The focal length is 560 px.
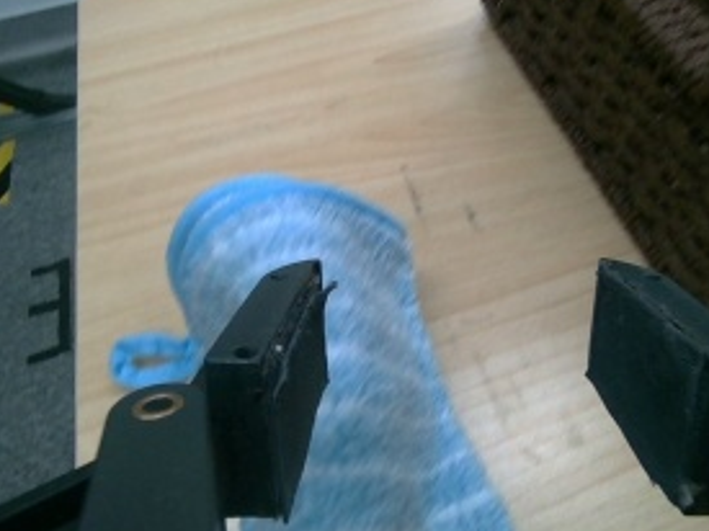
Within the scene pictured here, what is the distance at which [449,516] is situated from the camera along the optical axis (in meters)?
0.163

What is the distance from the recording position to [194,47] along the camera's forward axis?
1.088 ft

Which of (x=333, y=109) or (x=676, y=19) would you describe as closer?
(x=676, y=19)

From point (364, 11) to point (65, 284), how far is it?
871 mm

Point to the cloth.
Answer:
(372,349)

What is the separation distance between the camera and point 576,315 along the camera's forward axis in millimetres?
208

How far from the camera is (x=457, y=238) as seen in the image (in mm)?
234

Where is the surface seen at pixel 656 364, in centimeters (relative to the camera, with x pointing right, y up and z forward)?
(4.3, -1.4, 7.6)

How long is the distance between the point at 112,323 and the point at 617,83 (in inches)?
8.73

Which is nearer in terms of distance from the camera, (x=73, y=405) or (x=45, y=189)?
(x=73, y=405)

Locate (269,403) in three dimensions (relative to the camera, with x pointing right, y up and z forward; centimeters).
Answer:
(-1.1, -1.7, 7.2)

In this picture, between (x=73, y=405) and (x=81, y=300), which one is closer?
(x=81, y=300)

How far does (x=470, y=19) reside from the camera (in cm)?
31.7

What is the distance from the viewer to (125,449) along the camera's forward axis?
0.201 feet

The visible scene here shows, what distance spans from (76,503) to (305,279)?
4.5 cm

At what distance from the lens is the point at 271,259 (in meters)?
0.153

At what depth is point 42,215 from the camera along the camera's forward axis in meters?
1.116

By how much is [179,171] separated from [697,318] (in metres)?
0.247
